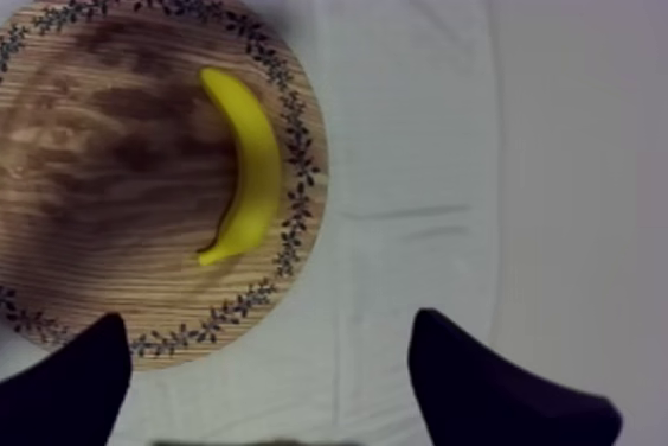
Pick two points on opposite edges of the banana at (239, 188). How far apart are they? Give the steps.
Actual size ~ 12.7 cm
Opposite edges: (239, 254), (241, 82)
Size in the image = sqrt((241 - 239)**2 + (254 - 82)**2) = 172 px
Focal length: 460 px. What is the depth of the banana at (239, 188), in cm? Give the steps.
Distance from the camera = focal length * actual size / size in the image = 460 * 12.7 / 172 = 34.0 cm
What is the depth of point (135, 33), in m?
0.310
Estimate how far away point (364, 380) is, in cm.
43.6
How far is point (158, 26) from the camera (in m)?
0.314
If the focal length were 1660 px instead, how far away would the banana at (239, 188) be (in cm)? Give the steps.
Distance from the camera = focal length * actual size / size in the image = 1660 * 12.7 / 172 = 122.6 cm
